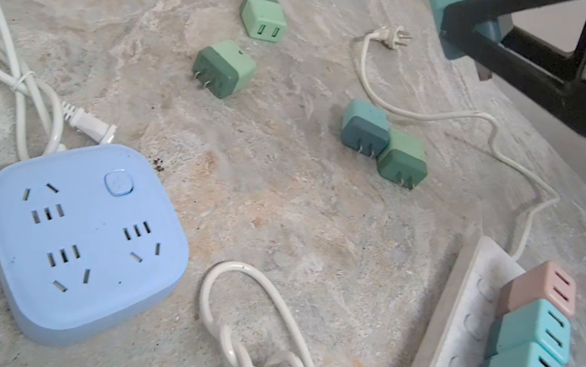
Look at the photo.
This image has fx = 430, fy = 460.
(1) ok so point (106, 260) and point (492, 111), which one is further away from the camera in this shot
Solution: point (492, 111)
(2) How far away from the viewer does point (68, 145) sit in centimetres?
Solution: 28.2
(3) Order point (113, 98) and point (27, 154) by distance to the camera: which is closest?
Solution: point (27, 154)
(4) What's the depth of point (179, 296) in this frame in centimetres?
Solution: 27.2
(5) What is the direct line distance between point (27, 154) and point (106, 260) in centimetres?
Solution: 10.3
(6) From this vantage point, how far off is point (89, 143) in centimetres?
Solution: 28.7
